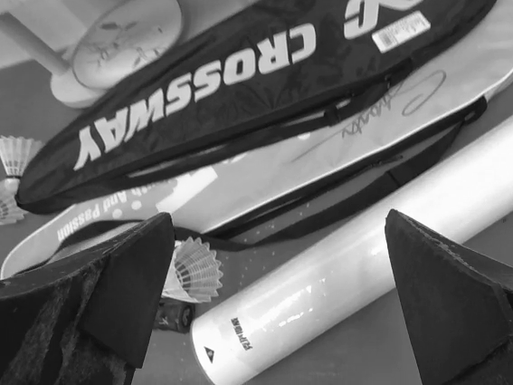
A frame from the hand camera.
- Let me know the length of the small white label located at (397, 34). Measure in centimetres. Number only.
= 6.4
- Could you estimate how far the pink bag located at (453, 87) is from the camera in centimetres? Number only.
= 36.9
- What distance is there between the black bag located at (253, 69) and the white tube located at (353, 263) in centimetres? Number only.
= 28.8
